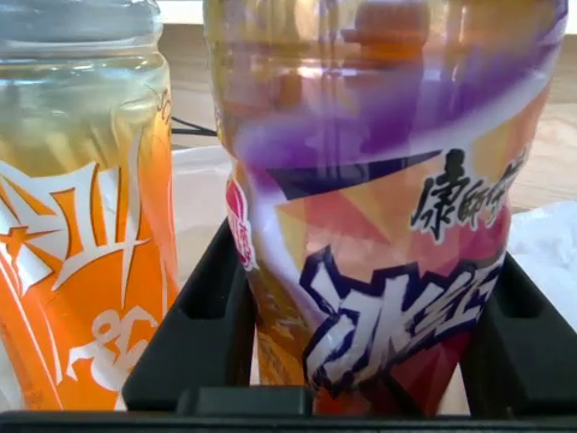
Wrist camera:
- Which is farther from the spot the photo was taken from, pixel (566, 152) or pixel (9, 146)?
= pixel (566, 152)
- What depth would a depth sensor at the camera report for pixel (99, 361) in cm? Just the number.
= 12.9
- What's the z-distance of pixel (15, 348) from the camera in cm? Just the number.
= 13.3
